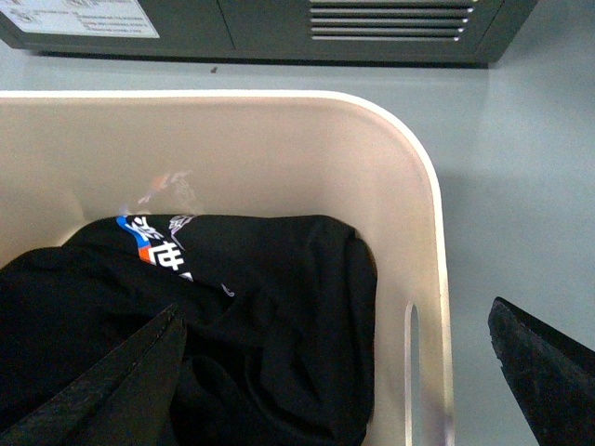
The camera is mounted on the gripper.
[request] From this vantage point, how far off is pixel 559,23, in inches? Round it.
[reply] 17 in, roughly.
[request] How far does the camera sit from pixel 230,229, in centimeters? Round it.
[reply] Around 31 cm.
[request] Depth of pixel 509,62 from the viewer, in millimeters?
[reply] Somewhere near 416 mm.
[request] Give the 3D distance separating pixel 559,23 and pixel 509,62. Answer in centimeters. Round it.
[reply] Looks like 8 cm.
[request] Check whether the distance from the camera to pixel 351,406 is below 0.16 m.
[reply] no
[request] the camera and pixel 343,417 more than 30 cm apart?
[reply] no
